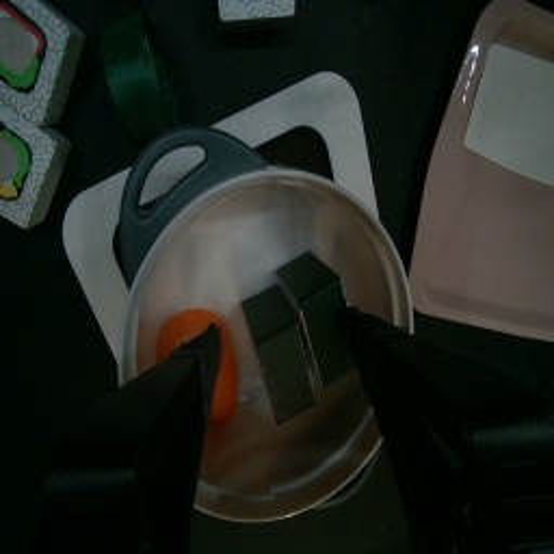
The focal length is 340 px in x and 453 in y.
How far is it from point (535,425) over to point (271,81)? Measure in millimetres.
Approx. 175 mm
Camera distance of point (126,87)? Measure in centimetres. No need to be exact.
Approx. 15 cm
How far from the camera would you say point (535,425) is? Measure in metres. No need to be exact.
Approx. 0.07 m
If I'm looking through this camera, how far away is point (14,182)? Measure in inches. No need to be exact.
Approx. 6 in
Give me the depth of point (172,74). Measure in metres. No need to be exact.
Approx. 0.19 m
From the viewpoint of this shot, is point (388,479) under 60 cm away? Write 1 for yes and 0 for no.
1
